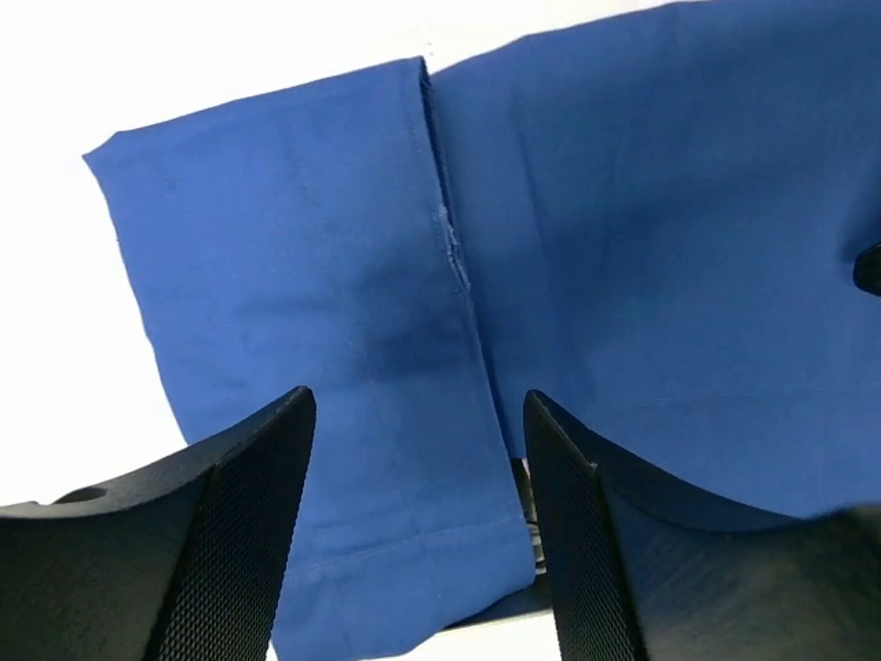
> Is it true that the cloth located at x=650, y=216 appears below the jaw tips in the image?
no
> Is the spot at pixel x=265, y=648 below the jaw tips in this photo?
yes
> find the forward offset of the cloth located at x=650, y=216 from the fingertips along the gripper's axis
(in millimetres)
78
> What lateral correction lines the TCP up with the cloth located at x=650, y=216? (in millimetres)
right by 82
